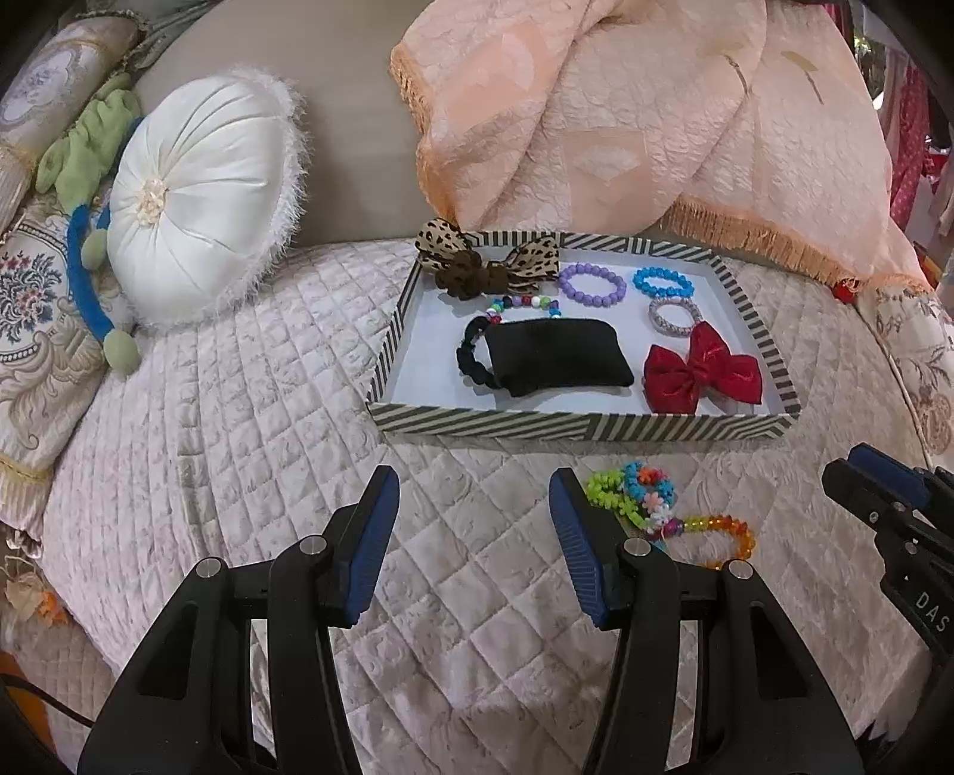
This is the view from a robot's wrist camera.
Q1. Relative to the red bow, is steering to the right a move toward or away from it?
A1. Toward

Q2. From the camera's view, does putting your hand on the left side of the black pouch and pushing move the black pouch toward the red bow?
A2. Yes

